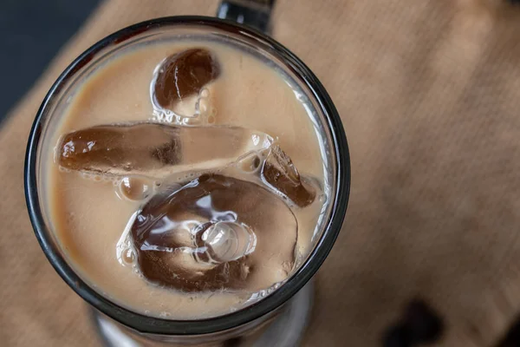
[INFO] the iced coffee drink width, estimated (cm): 6.5
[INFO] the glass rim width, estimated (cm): 7.4
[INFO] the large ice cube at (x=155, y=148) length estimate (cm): 5.0
